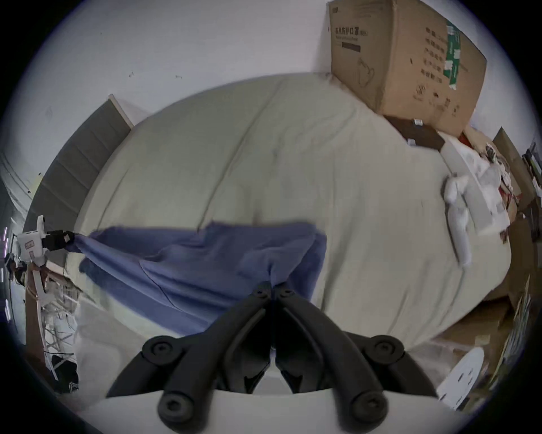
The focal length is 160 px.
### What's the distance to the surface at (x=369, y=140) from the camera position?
Around 31.4 centimeters.

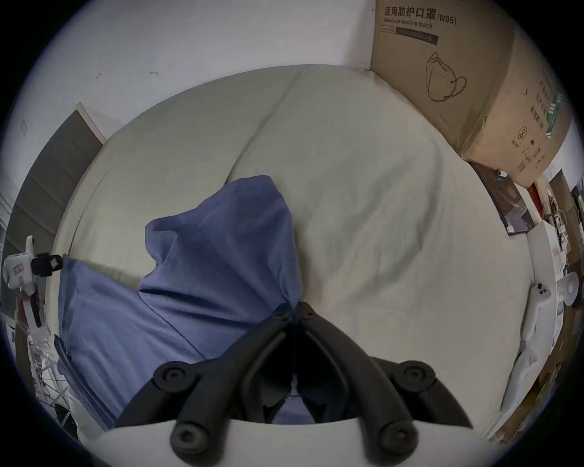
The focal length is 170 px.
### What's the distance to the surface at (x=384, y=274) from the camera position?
Around 13.2 centimeters.

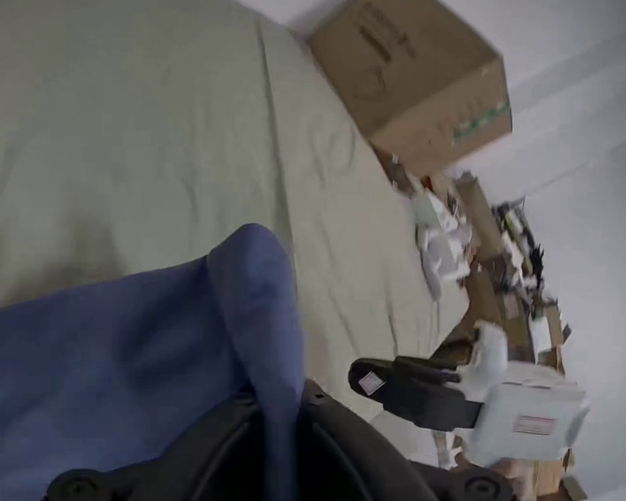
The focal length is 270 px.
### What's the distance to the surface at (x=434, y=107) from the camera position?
Around 67.7 centimeters.

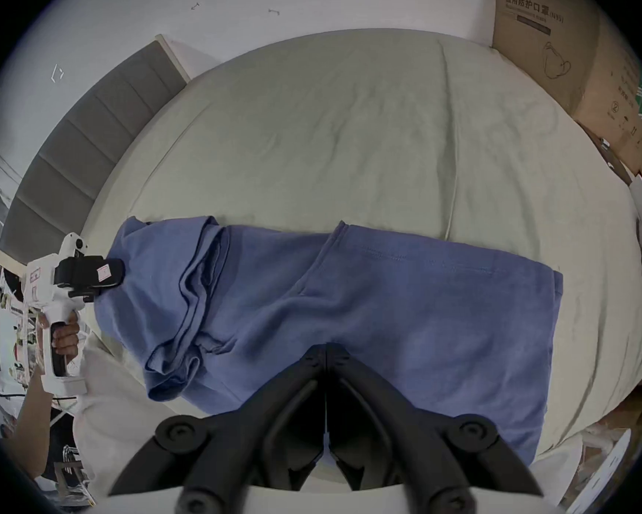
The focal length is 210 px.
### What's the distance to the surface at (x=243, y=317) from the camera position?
Around 16.7 centimeters.

